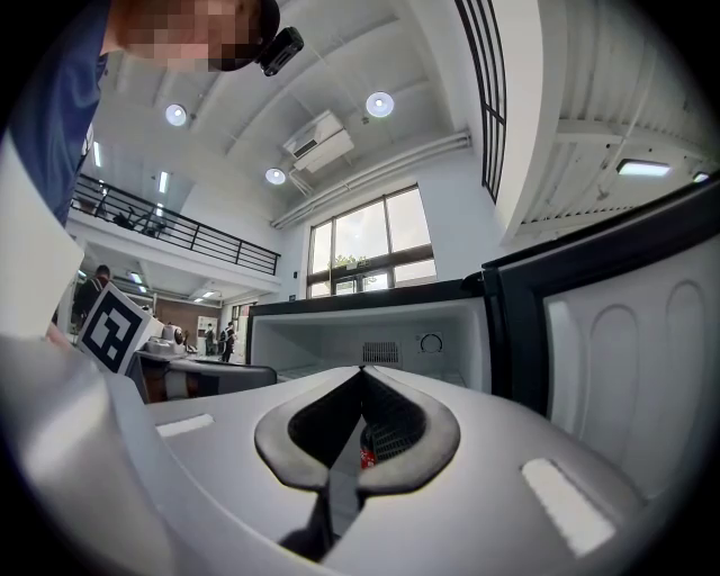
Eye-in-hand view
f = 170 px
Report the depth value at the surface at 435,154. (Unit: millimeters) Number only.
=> 3073
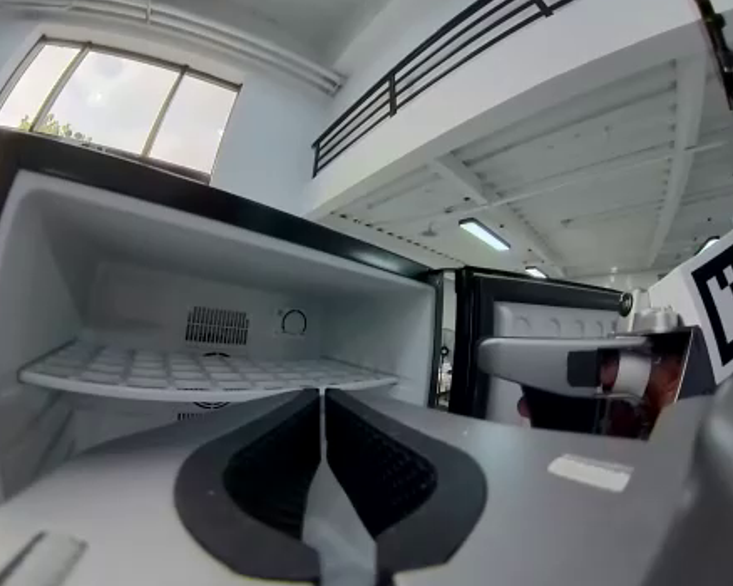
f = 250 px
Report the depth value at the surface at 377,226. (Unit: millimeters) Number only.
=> 3747
